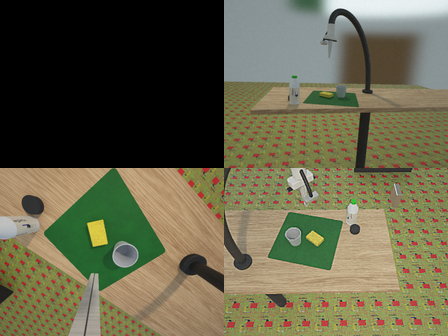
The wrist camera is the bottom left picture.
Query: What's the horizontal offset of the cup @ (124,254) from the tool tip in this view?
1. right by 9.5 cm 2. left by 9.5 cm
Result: 1
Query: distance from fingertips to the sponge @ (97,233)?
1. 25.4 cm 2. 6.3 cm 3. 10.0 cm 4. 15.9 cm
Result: 1
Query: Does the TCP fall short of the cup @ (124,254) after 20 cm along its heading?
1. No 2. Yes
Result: 2
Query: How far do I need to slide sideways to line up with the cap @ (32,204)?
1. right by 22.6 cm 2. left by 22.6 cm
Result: 2
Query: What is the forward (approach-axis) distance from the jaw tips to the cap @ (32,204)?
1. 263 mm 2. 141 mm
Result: 1
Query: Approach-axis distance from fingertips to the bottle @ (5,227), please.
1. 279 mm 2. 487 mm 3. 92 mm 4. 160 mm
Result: 4
